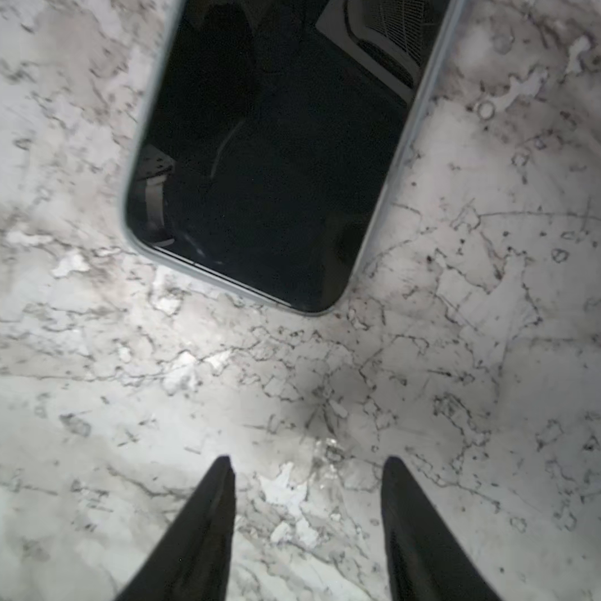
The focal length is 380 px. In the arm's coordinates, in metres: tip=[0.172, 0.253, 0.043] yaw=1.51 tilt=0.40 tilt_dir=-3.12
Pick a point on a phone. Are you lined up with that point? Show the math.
Phone: pixel (312, 29)
Where the gripper would land: (309, 419)
Error right in the picture ≈ 0.001 m
Error up in the picture ≈ 0.113 m
Picture right, in the arm's axes = (cos(yaw), sin(yaw)) = (cos(1.51), sin(1.51)) = (0.061, 0.998)
Picture up, in the arm's axes = (-sin(yaw), cos(yaw)) = (-0.998, 0.061)
Move = error right × picture right + error up × picture up = 0.001 × (0.061, 0.998) + 0.113 × (-0.998, 0.061) = (-0.113, 0.008) m
Goal = tip + move = (0.172, 0.253) + (-0.113, 0.008) = (0.059, 0.261) m
Distance to move = √((-0.113)² + 0.008²) = 0.113 m
Lined up (within 0.02 m)? 0.113 ≥ 0.02, so no
